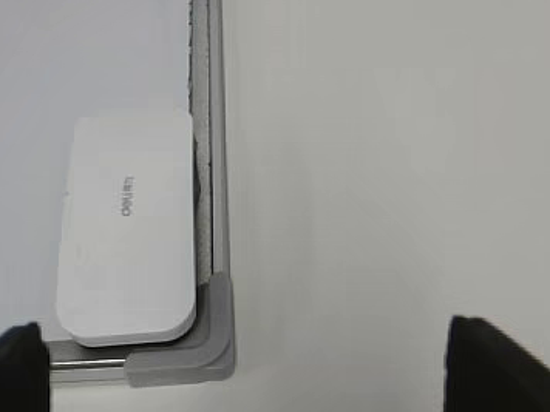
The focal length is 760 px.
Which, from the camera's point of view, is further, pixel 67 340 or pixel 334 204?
pixel 334 204

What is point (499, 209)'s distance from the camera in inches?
15.41

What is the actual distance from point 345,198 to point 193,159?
0.082 m

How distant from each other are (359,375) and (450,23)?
0.787ft

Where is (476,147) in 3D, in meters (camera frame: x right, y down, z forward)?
(0.109, -0.032, 0.415)

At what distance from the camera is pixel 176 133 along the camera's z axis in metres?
0.389

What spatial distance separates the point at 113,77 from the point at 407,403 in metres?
0.249

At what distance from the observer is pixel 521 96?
0.435 meters

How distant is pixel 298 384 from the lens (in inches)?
13.34

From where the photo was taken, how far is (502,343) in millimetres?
111

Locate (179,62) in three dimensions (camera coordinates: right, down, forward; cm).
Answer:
(-5.7, -8.5, 45.0)

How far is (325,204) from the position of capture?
39.5 cm

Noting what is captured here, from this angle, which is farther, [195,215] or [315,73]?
[315,73]

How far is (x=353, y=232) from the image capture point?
0.384 m

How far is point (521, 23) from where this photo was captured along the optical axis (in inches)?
18.50

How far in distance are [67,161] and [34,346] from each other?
31.3 cm

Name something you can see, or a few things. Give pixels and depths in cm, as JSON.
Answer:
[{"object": "eraser", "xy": [132, 226], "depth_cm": 35.4}]
